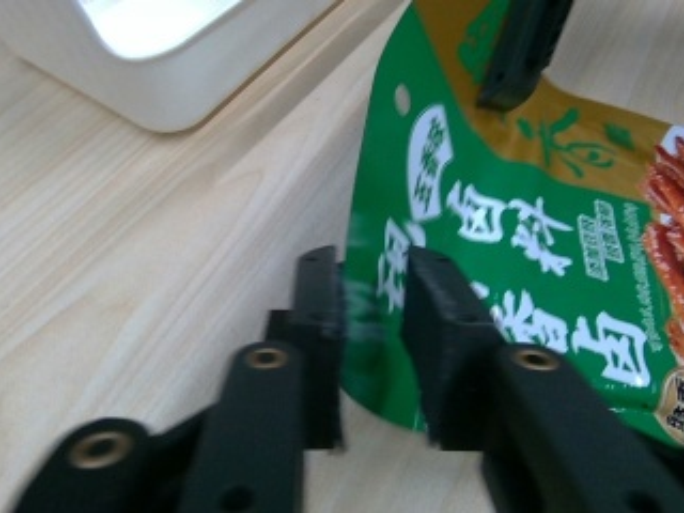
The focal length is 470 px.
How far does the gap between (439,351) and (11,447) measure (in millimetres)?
159

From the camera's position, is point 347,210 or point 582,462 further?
point 347,210

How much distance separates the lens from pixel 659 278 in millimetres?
177

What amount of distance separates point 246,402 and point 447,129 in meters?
0.127

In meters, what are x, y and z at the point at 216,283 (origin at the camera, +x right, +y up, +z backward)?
(-0.051, -0.011, -0.187)

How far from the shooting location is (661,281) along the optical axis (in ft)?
0.580

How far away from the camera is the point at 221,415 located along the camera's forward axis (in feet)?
0.196

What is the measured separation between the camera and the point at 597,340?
16.2cm

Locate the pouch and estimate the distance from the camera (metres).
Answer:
(522, 244), 0.171 metres

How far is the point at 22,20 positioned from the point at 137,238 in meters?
0.105

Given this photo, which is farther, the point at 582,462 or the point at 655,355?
the point at 655,355

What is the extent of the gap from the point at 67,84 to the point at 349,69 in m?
0.149

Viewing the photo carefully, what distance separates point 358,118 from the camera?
0.232 metres

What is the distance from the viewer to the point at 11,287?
184mm

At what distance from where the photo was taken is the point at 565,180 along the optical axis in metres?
0.194

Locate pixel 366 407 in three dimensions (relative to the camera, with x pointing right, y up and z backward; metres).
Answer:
(0.008, -0.051, -0.156)

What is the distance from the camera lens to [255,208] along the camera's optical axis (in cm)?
20.5

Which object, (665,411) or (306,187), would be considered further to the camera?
(306,187)
